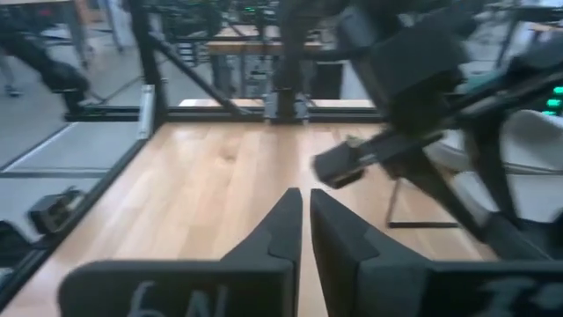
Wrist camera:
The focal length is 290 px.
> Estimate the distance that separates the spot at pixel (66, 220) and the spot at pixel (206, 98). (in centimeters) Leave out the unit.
54.7
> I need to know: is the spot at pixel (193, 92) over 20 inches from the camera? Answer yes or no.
yes
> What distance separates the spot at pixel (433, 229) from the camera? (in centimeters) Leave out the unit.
45.8
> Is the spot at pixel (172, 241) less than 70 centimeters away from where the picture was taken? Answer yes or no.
yes
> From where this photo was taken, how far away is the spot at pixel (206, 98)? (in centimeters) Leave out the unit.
90.1
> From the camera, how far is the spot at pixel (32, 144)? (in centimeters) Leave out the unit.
221.6
